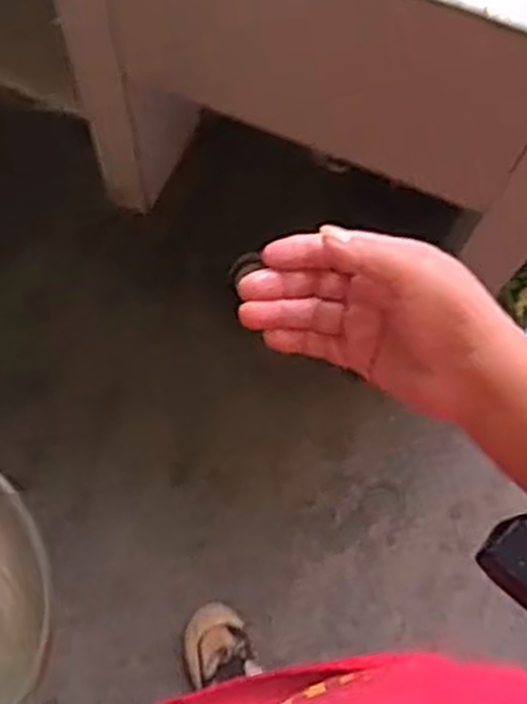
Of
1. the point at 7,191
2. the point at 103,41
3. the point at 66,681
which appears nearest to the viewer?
the point at 103,41

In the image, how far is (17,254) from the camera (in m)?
1.508

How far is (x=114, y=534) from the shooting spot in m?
1.354

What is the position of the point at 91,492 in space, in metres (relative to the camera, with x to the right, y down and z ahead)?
(-0.282, 0.227, 1.389)

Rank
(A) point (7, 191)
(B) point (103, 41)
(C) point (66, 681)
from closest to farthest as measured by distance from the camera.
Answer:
1. (B) point (103, 41)
2. (C) point (66, 681)
3. (A) point (7, 191)

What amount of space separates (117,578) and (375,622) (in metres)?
0.403

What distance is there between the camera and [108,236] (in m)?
1.523

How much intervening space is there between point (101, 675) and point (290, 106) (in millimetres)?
898

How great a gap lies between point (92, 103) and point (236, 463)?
1.999 feet

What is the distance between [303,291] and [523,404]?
0.408 ft

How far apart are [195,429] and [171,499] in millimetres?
121

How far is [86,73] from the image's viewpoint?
1101mm

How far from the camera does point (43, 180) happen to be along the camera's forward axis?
152.9 centimetres

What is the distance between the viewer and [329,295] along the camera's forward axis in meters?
0.449

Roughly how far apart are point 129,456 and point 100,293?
0.297 metres

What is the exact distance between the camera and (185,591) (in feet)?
4.392

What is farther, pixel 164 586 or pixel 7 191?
pixel 7 191

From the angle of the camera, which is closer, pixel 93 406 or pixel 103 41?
pixel 103 41

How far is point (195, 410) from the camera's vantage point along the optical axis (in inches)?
56.44

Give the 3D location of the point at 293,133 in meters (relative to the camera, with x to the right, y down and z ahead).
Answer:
(0.037, -0.278, 1.075)

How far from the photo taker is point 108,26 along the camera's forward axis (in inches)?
38.77

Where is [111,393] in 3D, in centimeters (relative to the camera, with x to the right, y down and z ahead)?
(-26.1, 7.0, 145.2)
